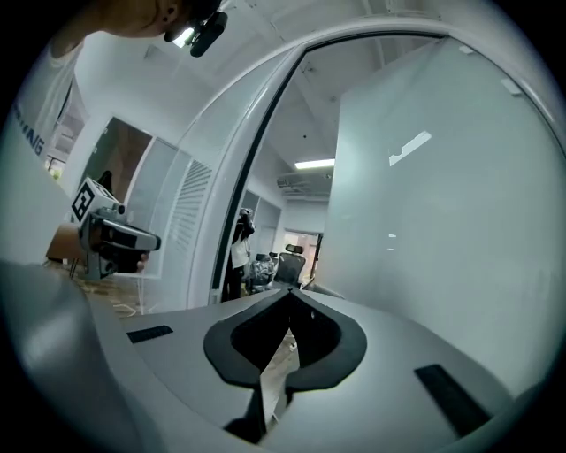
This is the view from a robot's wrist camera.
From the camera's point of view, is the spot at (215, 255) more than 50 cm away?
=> No
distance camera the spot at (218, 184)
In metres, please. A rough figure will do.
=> 0.28 m
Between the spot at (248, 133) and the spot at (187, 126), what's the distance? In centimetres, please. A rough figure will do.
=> 279 cm
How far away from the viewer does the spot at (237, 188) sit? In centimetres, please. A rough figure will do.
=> 31 cm
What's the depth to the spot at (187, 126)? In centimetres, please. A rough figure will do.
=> 184 cm
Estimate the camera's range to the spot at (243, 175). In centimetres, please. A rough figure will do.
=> 32 cm
